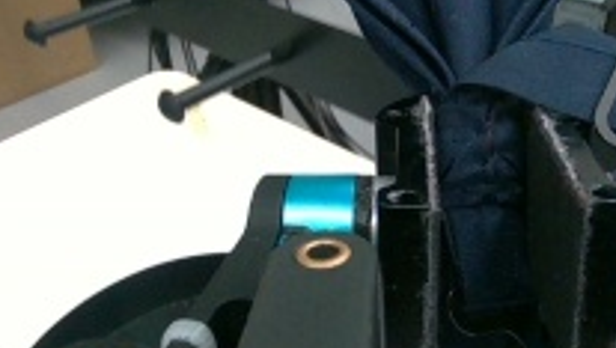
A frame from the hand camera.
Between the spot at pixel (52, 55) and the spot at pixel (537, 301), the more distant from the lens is the spot at pixel (52, 55).
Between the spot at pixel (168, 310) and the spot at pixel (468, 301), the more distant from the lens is the spot at pixel (168, 310).
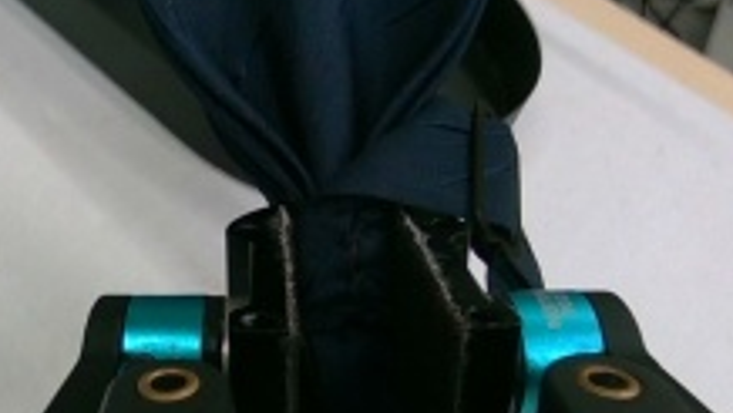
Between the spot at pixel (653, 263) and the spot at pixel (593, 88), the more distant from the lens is the spot at pixel (593, 88).
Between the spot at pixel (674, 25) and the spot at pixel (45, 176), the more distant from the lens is the spot at pixel (674, 25).
